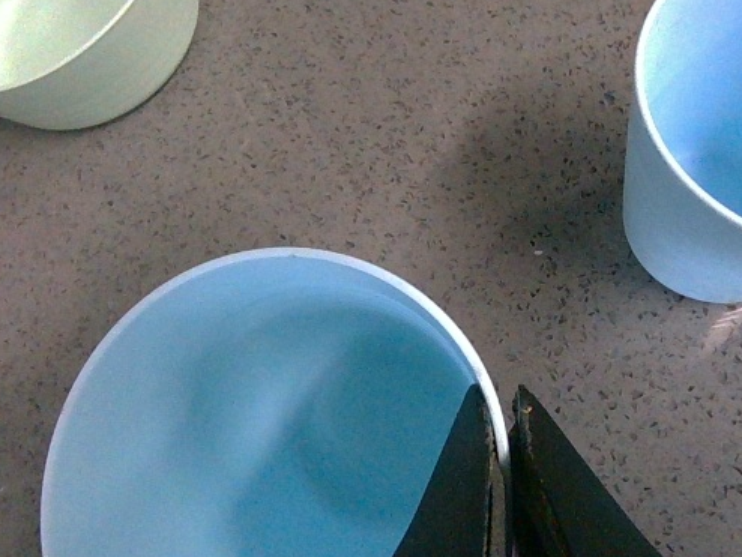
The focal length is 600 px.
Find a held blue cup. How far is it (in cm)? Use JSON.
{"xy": [253, 454], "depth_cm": 15.2}
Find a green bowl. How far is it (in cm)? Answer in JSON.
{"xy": [65, 6], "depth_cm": 26.9}
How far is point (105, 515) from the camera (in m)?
0.104
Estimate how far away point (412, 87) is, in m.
0.230
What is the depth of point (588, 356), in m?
0.192
